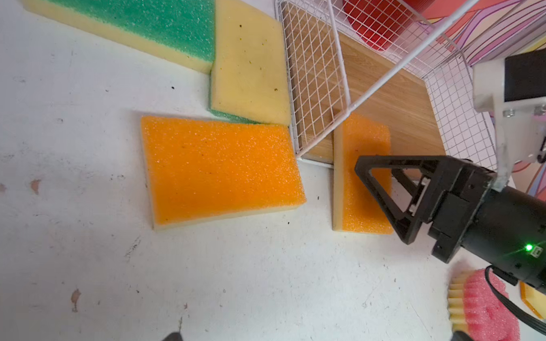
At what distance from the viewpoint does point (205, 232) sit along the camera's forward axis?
207 mm

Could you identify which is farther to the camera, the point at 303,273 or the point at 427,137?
the point at 427,137

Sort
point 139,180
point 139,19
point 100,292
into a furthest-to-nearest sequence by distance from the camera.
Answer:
point 139,19 → point 139,180 → point 100,292

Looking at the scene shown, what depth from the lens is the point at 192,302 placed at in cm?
18.5

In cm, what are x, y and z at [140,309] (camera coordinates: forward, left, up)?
(17.2, 7.8, -7.9)

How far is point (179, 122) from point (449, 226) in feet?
0.669

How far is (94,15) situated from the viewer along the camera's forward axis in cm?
21.4

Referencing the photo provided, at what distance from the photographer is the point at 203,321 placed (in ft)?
0.599

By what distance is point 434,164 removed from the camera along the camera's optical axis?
183 millimetres

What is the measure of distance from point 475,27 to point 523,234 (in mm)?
681

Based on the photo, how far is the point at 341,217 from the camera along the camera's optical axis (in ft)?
0.811

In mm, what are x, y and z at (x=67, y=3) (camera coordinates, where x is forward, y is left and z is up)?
(207, 129, 99)

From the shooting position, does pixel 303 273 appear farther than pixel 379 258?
No

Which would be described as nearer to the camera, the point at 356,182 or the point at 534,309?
the point at 356,182

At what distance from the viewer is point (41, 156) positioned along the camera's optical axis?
0.183 metres

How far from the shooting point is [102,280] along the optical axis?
0.170 m

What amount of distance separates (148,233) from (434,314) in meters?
0.310

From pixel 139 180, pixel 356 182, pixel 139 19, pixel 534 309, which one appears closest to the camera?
pixel 139 180

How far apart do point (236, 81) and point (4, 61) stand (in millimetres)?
138

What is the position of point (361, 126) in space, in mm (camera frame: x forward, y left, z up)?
(286, -97, 44)

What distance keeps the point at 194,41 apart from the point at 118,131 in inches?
3.56

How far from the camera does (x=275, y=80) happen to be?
0.880 ft

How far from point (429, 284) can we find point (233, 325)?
24.6cm
